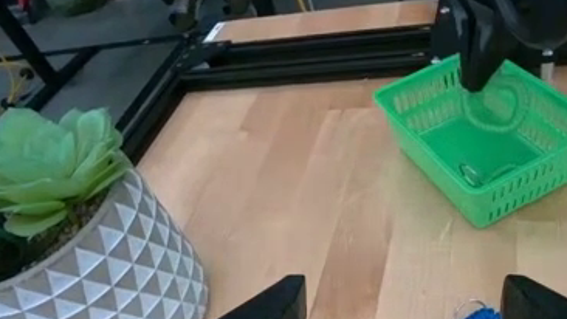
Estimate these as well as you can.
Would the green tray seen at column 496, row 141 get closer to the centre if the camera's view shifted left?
no

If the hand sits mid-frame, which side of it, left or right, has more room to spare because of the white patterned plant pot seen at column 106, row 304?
right

